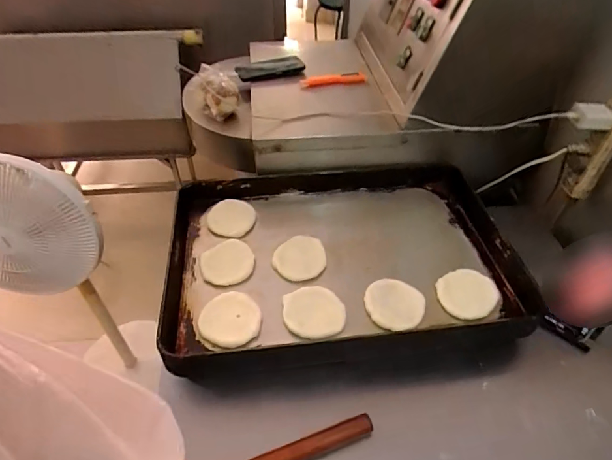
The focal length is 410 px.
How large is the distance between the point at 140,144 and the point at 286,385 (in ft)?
3.542

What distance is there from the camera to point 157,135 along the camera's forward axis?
54.40 inches

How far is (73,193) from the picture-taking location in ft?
2.730

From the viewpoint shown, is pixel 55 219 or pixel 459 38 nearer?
pixel 459 38

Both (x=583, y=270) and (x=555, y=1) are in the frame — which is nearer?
(x=583, y=270)

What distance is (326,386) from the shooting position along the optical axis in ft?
2.184

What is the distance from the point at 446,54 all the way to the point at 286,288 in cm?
52.5

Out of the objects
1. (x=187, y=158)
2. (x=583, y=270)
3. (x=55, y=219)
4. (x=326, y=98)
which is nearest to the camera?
(x=583, y=270)

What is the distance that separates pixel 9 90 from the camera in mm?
1343

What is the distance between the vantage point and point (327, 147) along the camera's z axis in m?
0.852

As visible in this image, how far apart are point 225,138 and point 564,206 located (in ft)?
2.366

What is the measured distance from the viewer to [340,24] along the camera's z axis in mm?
2013

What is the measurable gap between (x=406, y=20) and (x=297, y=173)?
0.409 meters

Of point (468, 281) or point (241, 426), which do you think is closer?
point (241, 426)

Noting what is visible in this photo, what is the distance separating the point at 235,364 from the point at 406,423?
0.880 ft

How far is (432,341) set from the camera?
2.048 feet

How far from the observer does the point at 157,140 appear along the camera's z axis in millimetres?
1396

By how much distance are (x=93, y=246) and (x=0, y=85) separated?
0.849 meters

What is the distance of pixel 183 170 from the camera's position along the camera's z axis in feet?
5.147

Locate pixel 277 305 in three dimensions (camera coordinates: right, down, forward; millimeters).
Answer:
(-47, 126, 687)

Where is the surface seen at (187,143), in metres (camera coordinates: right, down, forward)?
(-0.398, -0.291, 1.386)

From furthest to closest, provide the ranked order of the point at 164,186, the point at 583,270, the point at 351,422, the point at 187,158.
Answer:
1. the point at 164,186
2. the point at 187,158
3. the point at 583,270
4. the point at 351,422

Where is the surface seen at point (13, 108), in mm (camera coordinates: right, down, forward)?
(-974, -405, 1372)
